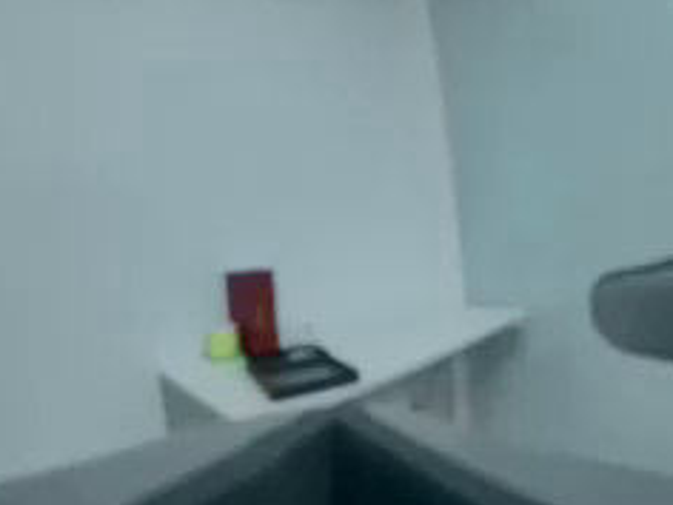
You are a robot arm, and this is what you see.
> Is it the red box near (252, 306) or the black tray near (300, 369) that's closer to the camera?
Checking the red box near (252, 306) against the black tray near (300, 369), the one with less depth is the black tray.
